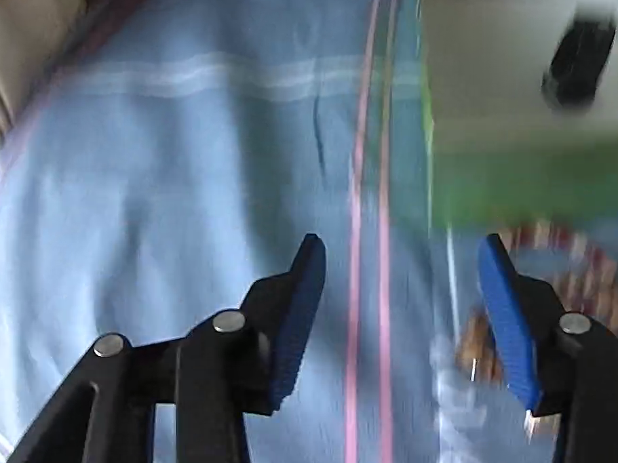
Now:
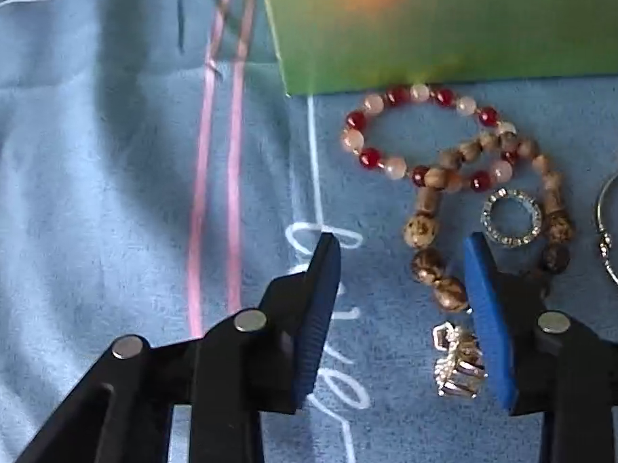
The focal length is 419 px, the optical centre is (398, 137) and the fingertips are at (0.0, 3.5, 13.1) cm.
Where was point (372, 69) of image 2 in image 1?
[500, 206]
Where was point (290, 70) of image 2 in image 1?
[434, 212]
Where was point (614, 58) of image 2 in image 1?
out of view
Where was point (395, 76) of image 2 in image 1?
[519, 212]
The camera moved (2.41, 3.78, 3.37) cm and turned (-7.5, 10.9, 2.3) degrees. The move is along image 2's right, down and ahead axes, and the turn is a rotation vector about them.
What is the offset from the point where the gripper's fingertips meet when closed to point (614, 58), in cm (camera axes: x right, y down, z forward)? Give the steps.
Match in image 1: out of view, so can't triangulate
Estimated depth ≈ 17.5 cm
Right of the camera ≈ 10.1 cm
Down from the camera ≈ -3.7 cm
Offset = (right, down, depth) - fingertips = (10.1, -3.7, 17.5) - (0.0, 3.5, 13.1) = (10.1, -7.2, 4.4) cm
Would the fingertips close on that exact spot? no
